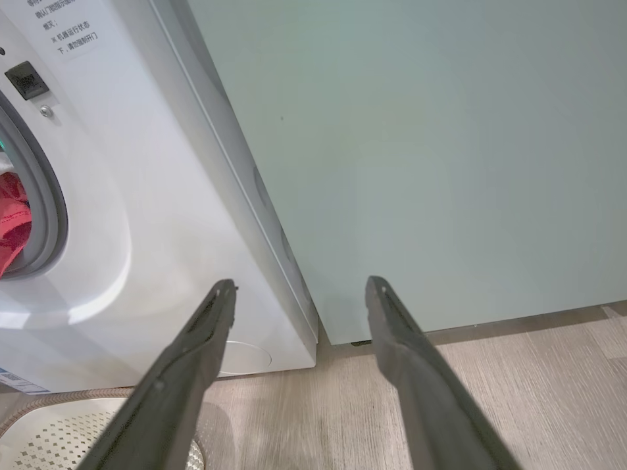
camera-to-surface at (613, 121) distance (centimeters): 23.8
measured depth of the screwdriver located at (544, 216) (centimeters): No screwdriver visible
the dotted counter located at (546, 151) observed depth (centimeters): Not found
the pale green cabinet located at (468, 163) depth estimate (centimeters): 25.8
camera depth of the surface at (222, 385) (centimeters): 52.9
